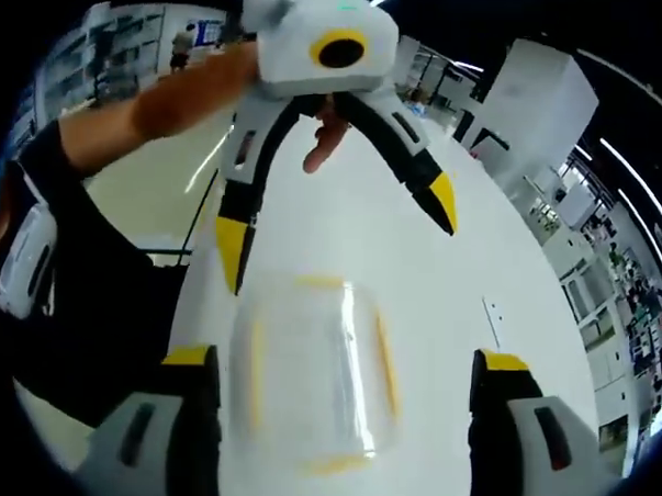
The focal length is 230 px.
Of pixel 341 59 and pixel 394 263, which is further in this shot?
pixel 394 263

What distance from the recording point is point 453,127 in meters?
1.27

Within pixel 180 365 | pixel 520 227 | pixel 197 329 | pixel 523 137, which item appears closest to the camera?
pixel 180 365

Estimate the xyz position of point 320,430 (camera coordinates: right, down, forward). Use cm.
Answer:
(-1.7, 22.1, 21.6)

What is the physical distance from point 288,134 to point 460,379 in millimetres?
770

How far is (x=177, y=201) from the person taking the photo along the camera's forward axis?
140.2 cm

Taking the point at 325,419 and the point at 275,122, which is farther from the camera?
the point at 325,419

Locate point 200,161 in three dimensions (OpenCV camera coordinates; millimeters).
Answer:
(-1185, -776, 1749)

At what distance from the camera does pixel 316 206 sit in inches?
18.48

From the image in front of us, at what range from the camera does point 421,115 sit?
1390mm

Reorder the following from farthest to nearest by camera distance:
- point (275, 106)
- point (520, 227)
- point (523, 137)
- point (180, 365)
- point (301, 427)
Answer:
point (523, 137), point (520, 227), point (301, 427), point (275, 106), point (180, 365)

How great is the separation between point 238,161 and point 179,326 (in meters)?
0.25

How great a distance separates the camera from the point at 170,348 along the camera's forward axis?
229mm

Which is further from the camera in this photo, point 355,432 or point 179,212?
point 179,212

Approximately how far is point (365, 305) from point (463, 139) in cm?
361.5

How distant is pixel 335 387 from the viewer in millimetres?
258

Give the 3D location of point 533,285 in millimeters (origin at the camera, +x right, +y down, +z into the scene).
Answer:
(628, 117, 511)

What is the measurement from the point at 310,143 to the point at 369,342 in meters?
0.59

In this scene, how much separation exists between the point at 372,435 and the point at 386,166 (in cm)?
69.0

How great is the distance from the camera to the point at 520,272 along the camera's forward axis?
0.53 m

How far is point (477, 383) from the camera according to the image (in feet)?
0.25

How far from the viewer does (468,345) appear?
34.1 cm

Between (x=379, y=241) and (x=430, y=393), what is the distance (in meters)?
0.29
